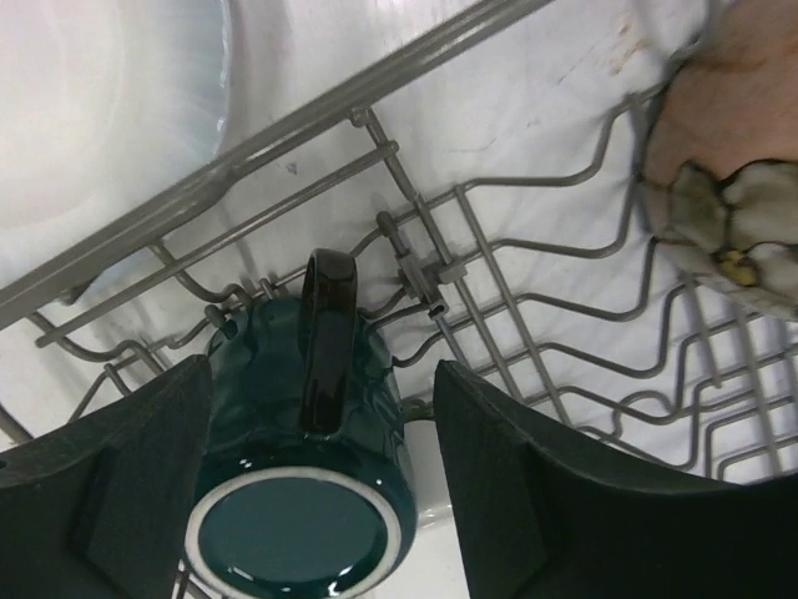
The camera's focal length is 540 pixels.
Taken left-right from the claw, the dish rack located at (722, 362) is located 18.7 cm to the right.
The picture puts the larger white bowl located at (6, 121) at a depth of 19.7 cm.
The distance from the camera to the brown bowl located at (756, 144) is 15.4 cm.
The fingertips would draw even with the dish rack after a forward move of 5.6 cm.
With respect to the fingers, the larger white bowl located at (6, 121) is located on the left.
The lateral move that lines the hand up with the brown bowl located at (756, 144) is 12.6 cm to the right.
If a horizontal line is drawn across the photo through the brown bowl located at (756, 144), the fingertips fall below it.
